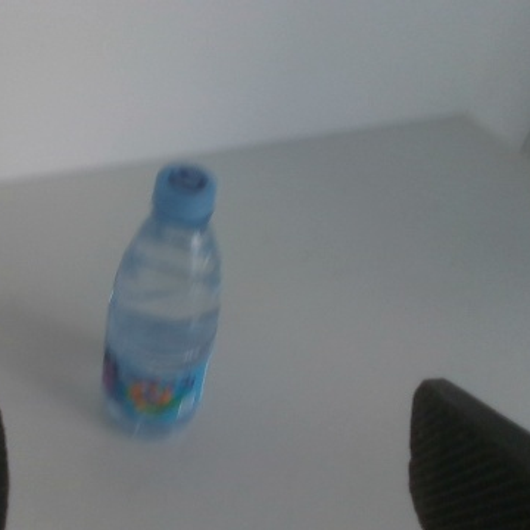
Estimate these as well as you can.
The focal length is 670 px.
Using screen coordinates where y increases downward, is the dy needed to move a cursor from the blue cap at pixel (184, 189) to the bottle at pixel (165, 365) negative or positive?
Positive
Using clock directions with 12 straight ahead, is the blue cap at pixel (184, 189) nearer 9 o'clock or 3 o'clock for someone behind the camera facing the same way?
9 o'clock
